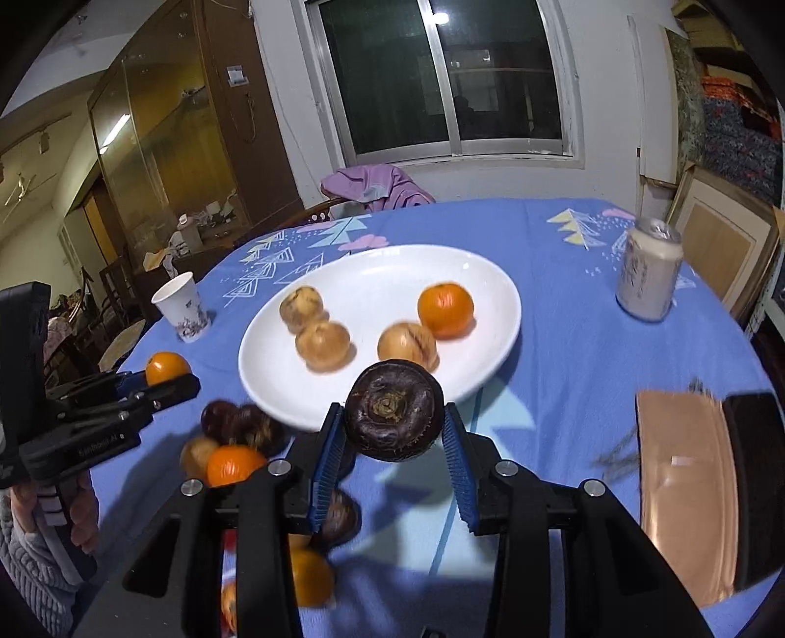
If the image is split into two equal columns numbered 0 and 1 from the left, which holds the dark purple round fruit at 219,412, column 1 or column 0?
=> column 0
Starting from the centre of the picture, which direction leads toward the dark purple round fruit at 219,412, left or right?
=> left
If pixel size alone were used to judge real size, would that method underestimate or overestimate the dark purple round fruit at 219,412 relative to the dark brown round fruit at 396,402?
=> underestimate
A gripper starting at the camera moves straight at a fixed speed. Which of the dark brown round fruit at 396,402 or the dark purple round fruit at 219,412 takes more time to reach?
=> the dark purple round fruit
